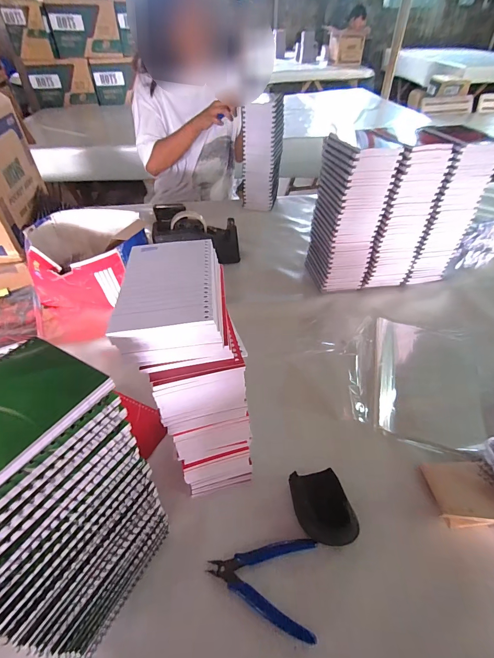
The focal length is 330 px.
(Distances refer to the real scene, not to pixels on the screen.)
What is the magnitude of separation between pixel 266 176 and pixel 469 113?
6.620ft

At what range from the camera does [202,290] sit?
0.908 feet

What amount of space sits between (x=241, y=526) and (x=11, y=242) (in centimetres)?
79.6

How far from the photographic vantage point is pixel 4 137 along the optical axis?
77.2 cm

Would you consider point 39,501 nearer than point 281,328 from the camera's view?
Yes

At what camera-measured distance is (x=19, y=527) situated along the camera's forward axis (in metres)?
0.18

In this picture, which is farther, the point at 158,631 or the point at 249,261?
the point at 249,261

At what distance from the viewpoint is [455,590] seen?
338 millimetres

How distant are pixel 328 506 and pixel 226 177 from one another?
3.607ft

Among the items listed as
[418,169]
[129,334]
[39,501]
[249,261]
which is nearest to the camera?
[39,501]

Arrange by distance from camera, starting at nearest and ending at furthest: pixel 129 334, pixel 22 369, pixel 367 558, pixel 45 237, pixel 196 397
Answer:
1. pixel 22 369
2. pixel 129 334
3. pixel 196 397
4. pixel 367 558
5. pixel 45 237

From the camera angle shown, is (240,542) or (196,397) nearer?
(196,397)

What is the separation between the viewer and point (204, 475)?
1.313 feet

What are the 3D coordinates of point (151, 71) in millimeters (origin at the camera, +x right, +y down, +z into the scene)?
(-271, -728, 967)

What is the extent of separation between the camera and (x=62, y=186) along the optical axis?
2.22 m

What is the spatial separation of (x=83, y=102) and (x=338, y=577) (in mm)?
2631

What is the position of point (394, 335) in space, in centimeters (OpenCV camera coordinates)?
(27.6, 1.3, 62.0)

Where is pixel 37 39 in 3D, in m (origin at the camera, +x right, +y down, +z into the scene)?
(-1.123, -1.550, 1.836)

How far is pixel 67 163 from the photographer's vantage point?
1.61m

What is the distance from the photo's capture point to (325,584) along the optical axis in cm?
34.2

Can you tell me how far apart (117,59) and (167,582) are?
2584mm

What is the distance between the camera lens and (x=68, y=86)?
6.570 ft

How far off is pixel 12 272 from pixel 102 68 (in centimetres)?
187.5
